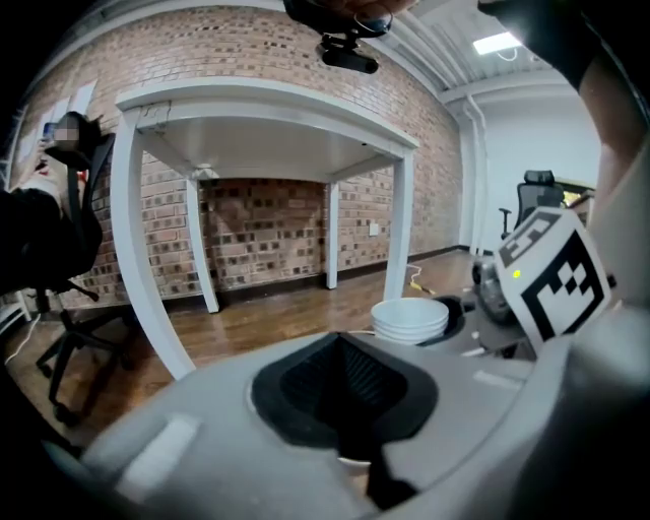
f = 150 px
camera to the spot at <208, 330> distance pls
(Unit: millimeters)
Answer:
It's roughly 518 mm from the lens.
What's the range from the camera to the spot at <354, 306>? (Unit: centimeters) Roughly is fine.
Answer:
77 cm.
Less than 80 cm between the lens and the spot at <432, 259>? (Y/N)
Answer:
N
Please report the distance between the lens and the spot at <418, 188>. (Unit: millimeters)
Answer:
Roughly 1309 mm.
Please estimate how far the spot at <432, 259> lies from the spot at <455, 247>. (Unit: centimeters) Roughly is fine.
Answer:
Close to 109 cm.
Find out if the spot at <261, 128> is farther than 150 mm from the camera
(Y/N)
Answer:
Y
